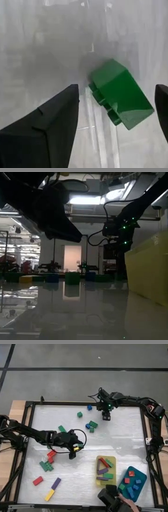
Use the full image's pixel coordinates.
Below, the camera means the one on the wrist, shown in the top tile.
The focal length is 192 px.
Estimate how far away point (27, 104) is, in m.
0.13
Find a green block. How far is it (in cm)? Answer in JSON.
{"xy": [119, 94], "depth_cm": 11.0}
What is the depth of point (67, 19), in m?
0.13
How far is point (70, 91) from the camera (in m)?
0.10
